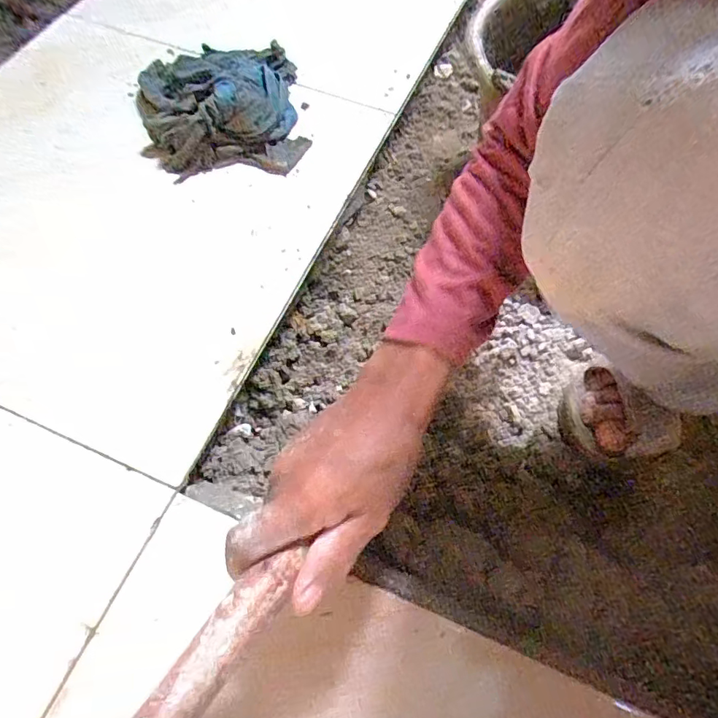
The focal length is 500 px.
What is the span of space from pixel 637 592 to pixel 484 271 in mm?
293

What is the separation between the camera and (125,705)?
340mm

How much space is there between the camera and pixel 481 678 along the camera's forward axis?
0.362 metres

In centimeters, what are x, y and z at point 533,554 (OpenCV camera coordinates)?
(14.8, 16.5, 42.3)

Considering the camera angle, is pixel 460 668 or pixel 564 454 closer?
pixel 460 668

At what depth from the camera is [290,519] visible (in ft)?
0.869

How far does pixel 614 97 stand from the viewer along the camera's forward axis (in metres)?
0.169

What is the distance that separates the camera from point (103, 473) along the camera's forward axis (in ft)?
1.382

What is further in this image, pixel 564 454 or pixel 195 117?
pixel 195 117

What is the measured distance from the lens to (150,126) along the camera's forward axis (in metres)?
0.585

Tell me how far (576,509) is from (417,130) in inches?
20.32

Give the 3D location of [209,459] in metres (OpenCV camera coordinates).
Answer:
(-0.136, 0.091, 0.452)

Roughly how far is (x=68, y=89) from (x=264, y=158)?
11.82 inches

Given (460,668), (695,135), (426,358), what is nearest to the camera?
(695,135)

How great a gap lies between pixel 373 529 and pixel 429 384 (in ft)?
0.305

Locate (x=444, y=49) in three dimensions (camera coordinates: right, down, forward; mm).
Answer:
(126, -454, 734)

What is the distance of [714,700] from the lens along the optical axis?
14.15 inches

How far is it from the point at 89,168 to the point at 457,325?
0.516 m

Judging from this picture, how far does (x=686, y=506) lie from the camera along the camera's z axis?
0.425 meters

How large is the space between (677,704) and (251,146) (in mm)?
646

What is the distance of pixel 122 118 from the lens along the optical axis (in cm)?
60.9

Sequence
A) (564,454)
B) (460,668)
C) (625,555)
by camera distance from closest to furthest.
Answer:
(460,668) → (625,555) → (564,454)

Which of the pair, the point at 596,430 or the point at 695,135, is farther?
the point at 596,430
